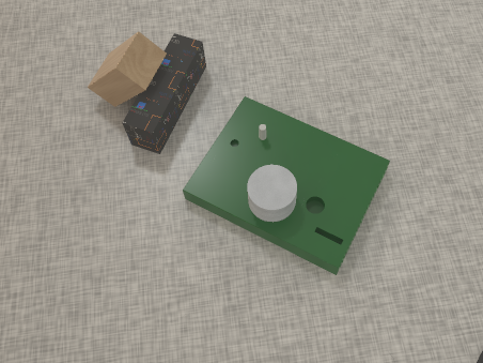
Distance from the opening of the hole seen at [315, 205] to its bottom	0.3 inches
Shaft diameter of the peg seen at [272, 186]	1.7 inches
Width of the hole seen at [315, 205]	0.7 inches
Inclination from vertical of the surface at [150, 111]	90°
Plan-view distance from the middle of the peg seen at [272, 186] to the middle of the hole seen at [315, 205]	1.6 inches
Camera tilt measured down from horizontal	64°
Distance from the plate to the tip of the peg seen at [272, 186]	1.1 inches
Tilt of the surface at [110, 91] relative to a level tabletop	90°
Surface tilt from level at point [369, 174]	0°
